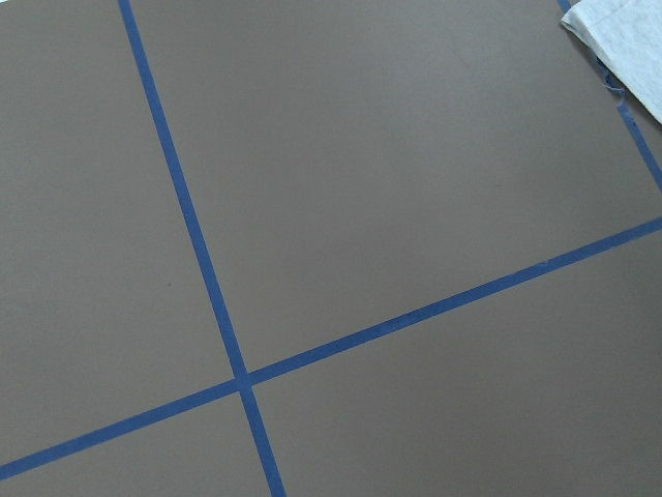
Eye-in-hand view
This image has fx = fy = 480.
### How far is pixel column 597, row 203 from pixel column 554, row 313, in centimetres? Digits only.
10.8

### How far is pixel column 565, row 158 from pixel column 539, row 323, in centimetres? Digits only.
15.2

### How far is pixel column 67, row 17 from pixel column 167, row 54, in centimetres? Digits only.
10.1

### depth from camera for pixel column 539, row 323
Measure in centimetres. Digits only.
39.7

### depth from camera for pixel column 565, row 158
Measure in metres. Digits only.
0.432

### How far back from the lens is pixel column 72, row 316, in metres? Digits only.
0.381

